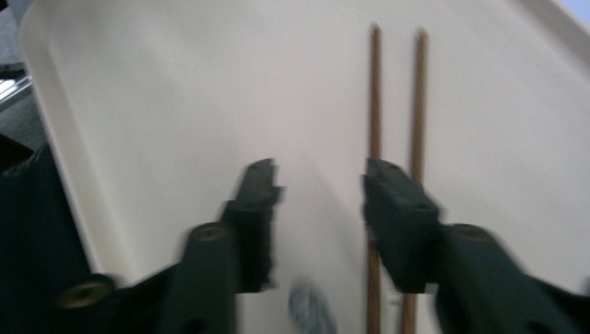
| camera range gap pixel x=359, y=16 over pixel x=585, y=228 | 4.4 cm |
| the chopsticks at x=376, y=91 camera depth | 16.6 cm |
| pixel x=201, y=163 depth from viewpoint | 17.3 cm |
